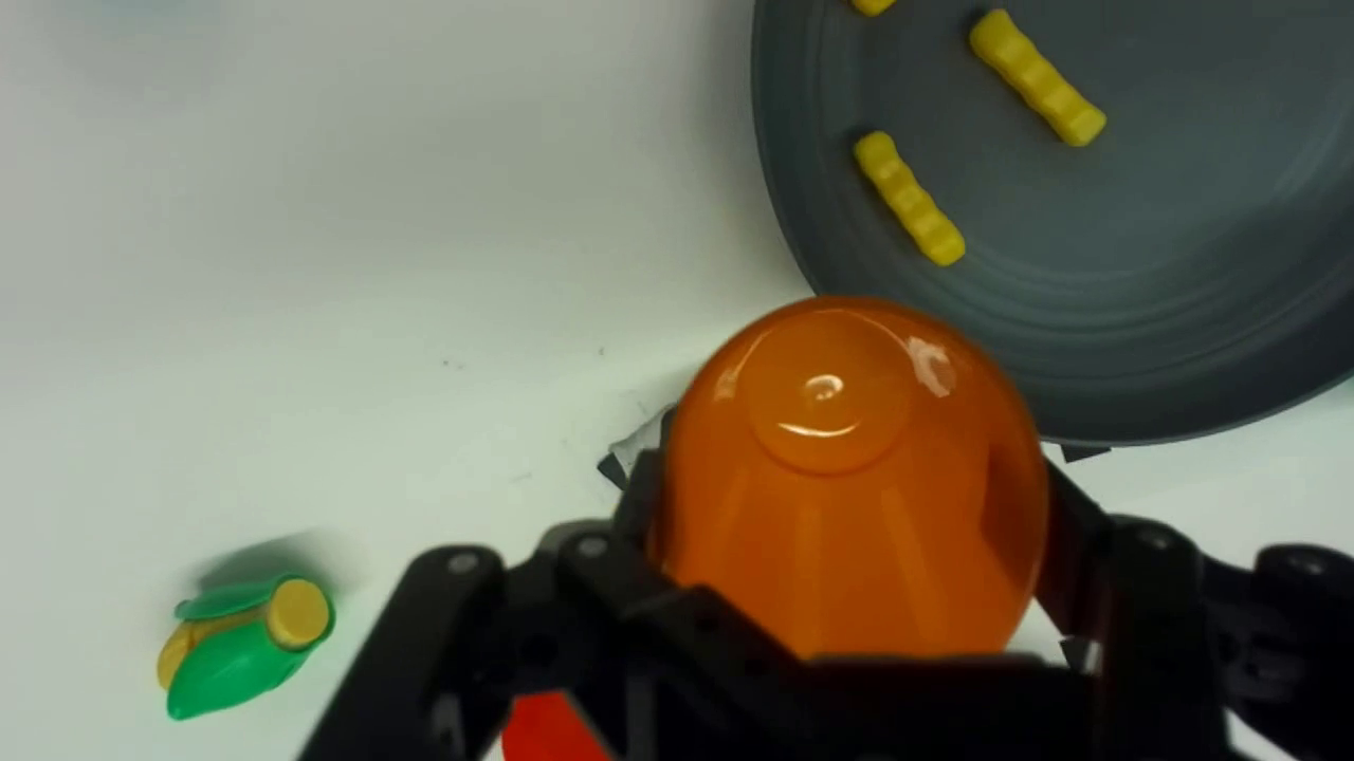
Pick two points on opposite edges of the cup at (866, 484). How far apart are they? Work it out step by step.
True span ≈ 7.1 cm
Opposite edges: (666, 441), (1048, 524)
Span in the image = √((1048 - 666)² + (524 - 441)²) = 391 px
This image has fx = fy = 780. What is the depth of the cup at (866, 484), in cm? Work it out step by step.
Distance = focal length × true span / span in the image = 780 × 7.1 / 391 = 14.2 cm
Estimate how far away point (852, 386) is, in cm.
15.1
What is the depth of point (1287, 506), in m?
0.321
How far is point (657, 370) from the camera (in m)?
0.304
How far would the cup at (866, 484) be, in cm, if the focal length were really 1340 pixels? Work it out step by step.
Distance = focal length × true span / span in the image = 1340 × 7.1 / 391 = 24.3 cm
